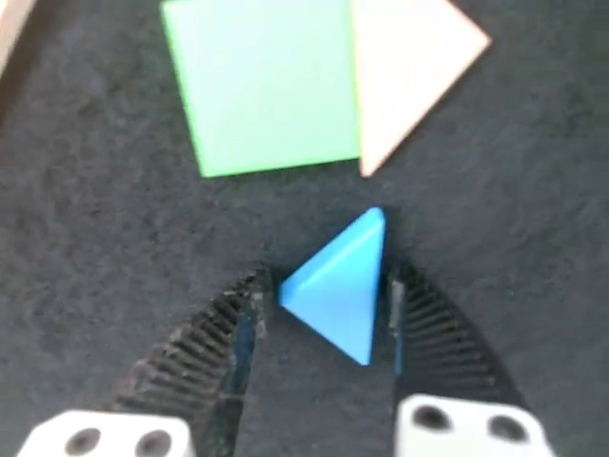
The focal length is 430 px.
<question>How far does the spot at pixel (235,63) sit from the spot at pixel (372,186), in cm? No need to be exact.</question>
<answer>The distance from the spot at pixel (372,186) to the spot at pixel (235,63) is 4 cm.</answer>
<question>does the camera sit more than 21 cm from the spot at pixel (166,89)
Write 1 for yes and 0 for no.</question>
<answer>0</answer>
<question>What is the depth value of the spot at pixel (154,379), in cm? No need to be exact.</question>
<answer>The distance between the camera and the spot at pixel (154,379) comes out to 9 cm.</answer>
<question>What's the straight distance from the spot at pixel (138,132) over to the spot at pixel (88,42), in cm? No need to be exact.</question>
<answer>The Euclidean distance from the spot at pixel (138,132) to the spot at pixel (88,42) measures 2 cm.</answer>
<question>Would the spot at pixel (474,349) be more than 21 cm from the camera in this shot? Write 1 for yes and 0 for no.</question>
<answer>0</answer>
